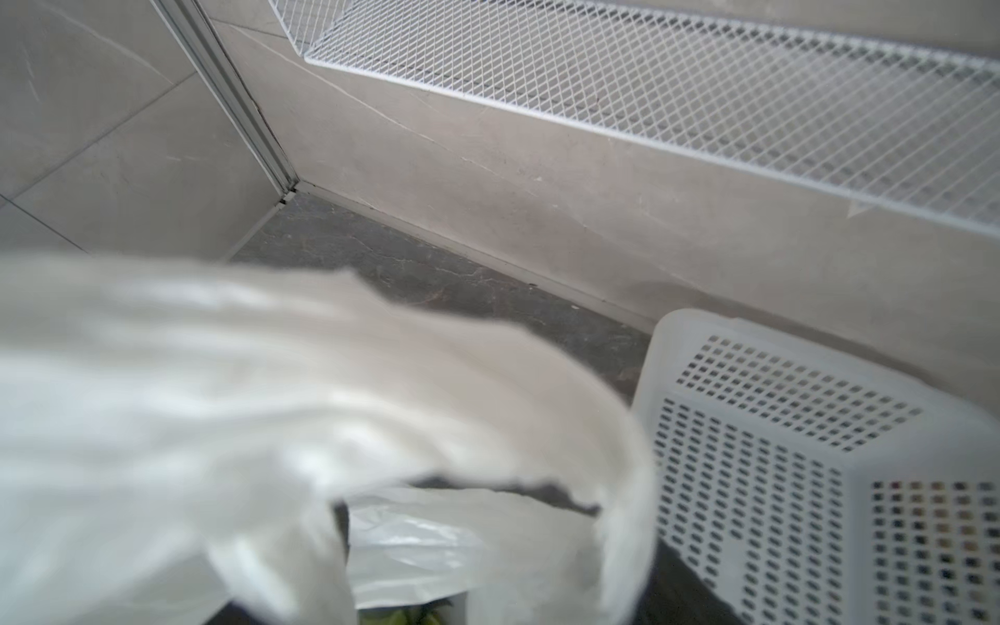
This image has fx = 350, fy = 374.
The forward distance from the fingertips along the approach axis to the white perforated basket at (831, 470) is 190 mm.
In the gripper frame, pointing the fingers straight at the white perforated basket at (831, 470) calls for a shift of 351 mm right and 201 mm down.
